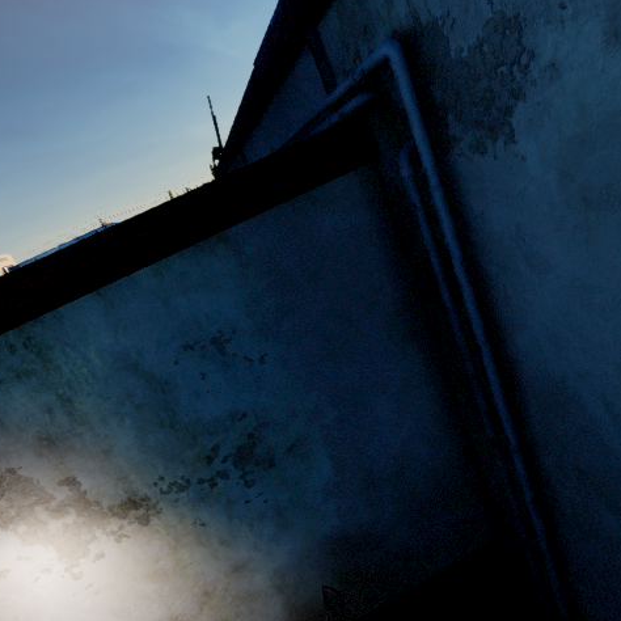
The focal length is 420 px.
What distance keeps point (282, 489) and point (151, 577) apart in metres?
1.06

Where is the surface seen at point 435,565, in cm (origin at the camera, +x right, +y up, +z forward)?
(101, -209, 336)

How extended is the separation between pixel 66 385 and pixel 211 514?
1.27 m

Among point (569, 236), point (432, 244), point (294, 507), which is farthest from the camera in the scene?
point (294, 507)

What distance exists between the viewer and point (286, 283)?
2.59 metres

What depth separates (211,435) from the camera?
2648 millimetres

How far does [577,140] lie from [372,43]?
1.18 m

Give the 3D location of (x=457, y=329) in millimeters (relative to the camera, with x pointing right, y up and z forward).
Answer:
(795, -112, 2312)

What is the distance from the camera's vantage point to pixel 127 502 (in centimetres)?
259

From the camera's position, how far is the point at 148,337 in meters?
2.43

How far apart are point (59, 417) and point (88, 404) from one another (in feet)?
0.58

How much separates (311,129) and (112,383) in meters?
2.38

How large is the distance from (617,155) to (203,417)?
7.70 feet

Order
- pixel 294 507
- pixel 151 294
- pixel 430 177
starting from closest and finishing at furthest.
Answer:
pixel 430 177 < pixel 151 294 < pixel 294 507

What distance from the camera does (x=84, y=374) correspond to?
7.78 feet

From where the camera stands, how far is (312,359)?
273 centimetres

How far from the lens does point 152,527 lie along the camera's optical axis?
266cm

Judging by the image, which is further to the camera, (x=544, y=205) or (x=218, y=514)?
(x=218, y=514)

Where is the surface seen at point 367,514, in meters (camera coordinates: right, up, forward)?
(0.42, -1.54, 3.09)

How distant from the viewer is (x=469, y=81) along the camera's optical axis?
5.29 ft

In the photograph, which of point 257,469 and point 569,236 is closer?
point 569,236

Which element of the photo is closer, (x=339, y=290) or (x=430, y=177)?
(x=430, y=177)

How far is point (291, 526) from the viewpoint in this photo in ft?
9.63
